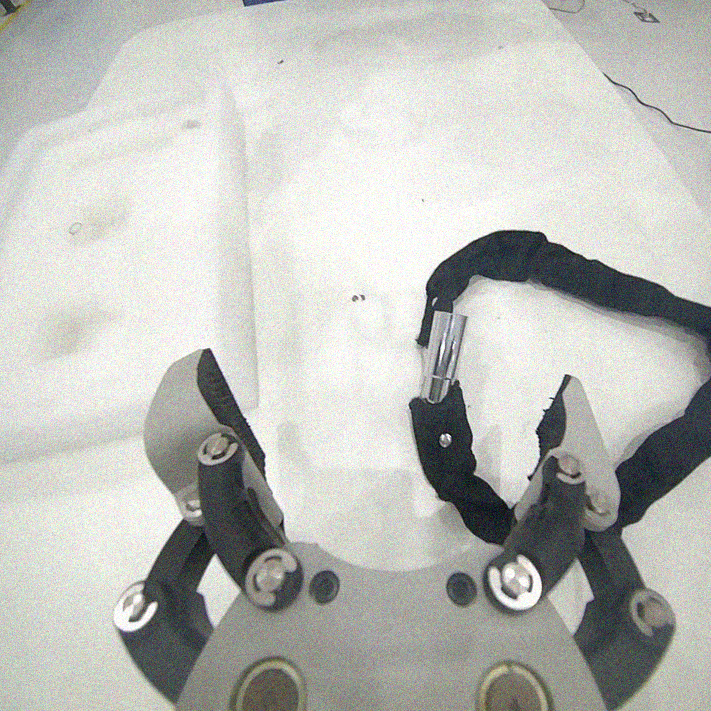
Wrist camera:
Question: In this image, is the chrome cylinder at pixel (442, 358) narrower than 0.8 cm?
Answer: Nope.

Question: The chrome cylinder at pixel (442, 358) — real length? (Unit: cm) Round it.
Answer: 5 cm.

